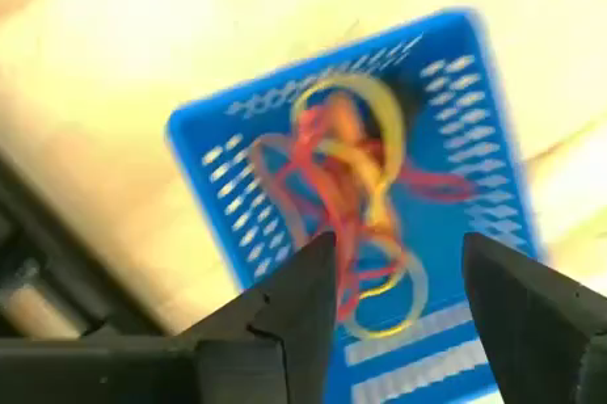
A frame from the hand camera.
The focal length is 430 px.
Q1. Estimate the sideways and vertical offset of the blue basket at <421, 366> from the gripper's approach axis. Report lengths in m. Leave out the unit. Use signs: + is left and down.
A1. (-0.017, 0.098)

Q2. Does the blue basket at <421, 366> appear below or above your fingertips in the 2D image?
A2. below

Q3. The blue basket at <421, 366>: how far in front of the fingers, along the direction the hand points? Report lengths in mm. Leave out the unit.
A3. 59

